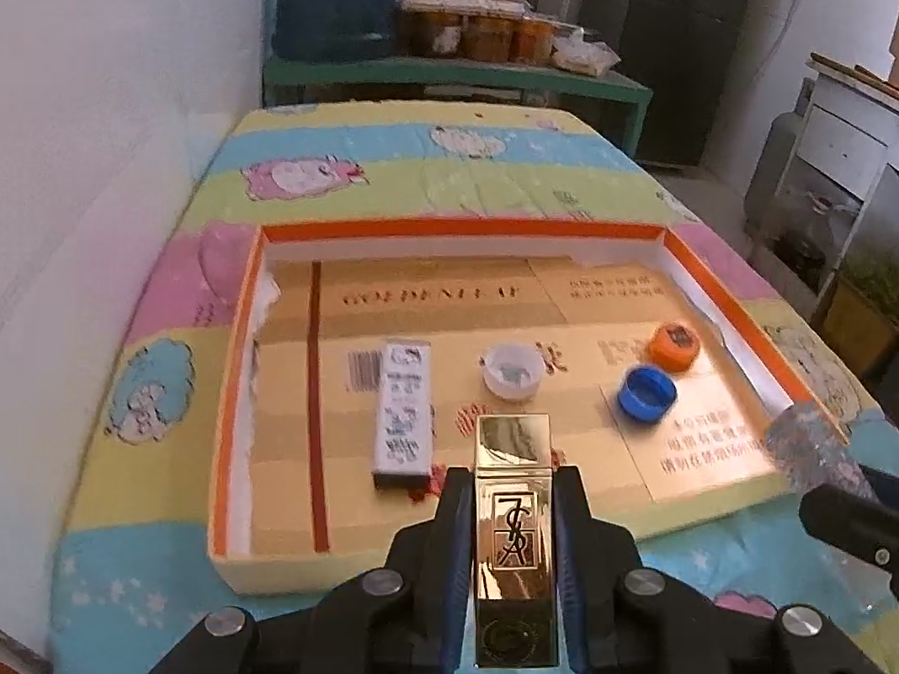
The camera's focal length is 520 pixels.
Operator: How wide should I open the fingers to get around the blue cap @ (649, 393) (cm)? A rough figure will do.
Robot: 3 centimetres
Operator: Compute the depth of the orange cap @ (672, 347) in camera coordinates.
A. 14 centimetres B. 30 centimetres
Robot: B. 30 centimetres
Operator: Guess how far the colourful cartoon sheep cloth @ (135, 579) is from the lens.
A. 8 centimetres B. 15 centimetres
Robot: B. 15 centimetres
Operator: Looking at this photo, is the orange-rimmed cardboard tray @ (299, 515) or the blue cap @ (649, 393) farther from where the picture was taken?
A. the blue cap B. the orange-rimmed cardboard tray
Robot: A. the blue cap
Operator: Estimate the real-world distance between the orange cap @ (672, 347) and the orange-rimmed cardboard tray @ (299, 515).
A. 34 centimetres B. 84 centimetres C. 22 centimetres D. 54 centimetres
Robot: C. 22 centimetres
